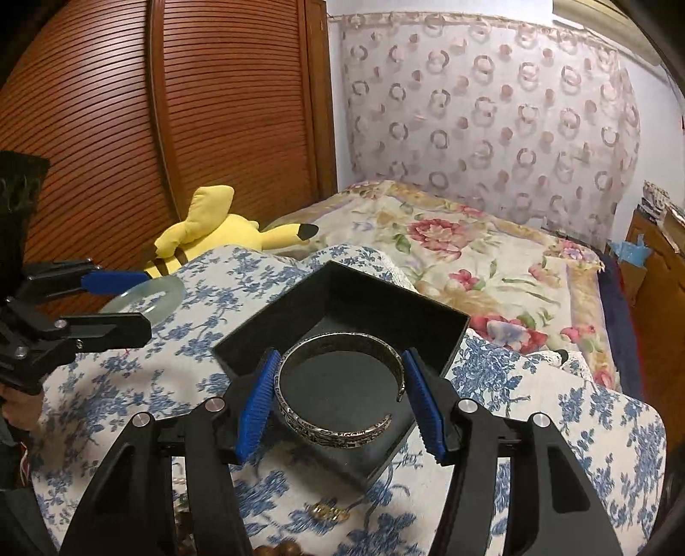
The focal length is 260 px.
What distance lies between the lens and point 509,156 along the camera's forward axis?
1.361 meters

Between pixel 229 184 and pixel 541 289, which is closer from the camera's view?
pixel 541 289

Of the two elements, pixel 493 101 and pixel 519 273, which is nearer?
pixel 519 273

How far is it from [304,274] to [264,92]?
95.3 cm

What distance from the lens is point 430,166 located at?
1.749 metres

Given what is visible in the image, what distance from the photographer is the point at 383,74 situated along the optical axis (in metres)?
1.478

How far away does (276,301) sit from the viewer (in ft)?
0.638

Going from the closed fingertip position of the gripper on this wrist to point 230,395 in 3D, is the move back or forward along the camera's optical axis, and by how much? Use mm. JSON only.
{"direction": "back", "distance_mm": 47}

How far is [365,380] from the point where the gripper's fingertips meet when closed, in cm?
7.7

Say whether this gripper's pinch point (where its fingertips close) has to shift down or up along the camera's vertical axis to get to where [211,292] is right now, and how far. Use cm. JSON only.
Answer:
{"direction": "up", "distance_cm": 3.2}

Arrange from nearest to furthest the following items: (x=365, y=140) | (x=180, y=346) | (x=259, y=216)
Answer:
(x=180, y=346)
(x=259, y=216)
(x=365, y=140)

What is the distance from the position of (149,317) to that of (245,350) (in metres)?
0.084

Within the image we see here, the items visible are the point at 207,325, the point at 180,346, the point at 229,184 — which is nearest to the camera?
the point at 180,346

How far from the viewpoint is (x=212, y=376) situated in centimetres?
20.7

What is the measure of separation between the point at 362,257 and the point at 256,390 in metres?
0.658

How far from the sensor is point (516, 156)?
1.333 metres

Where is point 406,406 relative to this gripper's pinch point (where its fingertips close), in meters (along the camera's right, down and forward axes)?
(0.047, 0.051, 0.049)

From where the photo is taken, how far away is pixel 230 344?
169 millimetres

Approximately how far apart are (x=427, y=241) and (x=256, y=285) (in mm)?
768

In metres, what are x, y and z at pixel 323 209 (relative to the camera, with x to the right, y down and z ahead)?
(-0.075, -0.342, 1.099)

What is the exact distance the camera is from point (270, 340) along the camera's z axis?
202 mm

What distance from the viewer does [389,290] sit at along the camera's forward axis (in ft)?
0.650

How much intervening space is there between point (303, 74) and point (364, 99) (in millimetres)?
1004

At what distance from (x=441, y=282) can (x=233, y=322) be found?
2.006ft

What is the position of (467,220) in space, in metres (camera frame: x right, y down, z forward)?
(0.565, -0.309, 1.061)

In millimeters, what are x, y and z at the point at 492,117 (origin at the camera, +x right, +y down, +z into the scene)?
(1020, -1151, 1276)

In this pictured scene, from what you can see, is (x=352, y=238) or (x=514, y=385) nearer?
(x=514, y=385)
